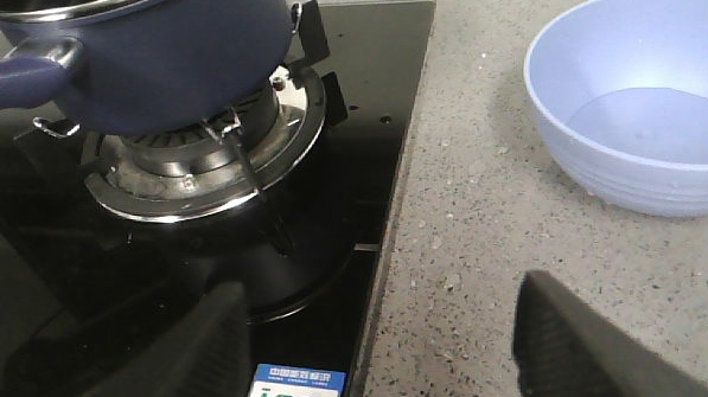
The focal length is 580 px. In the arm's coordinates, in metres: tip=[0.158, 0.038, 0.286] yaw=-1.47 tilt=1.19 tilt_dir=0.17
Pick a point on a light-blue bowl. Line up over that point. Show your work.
Light-blue bowl: pixel (652, 102)
Where the gripper would land: below the picture
Error right in the picture ≈ 0.151 m
Error up in the picture ≈ 0.231 m
Picture right, in the arm's axes = (cos(yaw), sin(yaw)) = (cos(-1.47), sin(-1.47)) = (0.101, -0.995)
Picture up, in the arm's axes = (-sin(yaw), cos(yaw)) = (0.995, 0.101)
Move = error right · picture right + error up · picture up = 0.151 · (0.101, -0.995) + 0.231 · (0.995, 0.101) = (0.245, -0.127) m
Target = tip + move = (0.158, 0.038) + (0.245, -0.127) = (0.403, -0.089) m
Length of the move = √(0.245² + (-0.127)²) = 0.276 m
Lined up already (within 0.02 m)? 0.276 ≥ 0.02, so no
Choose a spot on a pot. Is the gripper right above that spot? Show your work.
Pot: pixel (154, 31)
Where the gripper would land: below the picture
Error right in the picture ≈ -0.116 m
Error up in the picture ≈ 0.193 m
Picture right, in the arm's axes = (cos(yaw), sin(yaw)) = (cos(-1.47), sin(-1.47)) = (0.101, -0.995)
Picture up, in the arm's axes = (-sin(yaw), cos(yaw)) = (0.995, 0.101)
Move = error right · picture right + error up · picture up = -0.116 · (0.101, -0.995) + 0.193 · (0.995, 0.101) = (0.180, 0.135) m
Target = tip + move = (0.158, 0.038) + (0.180, 0.135) = (0.338, 0.173) m
Length of the move = √(0.180² + 0.135²) = 0.225 m
Lined up (within 0.02 m)? 0.225 ≥ 0.02, so no
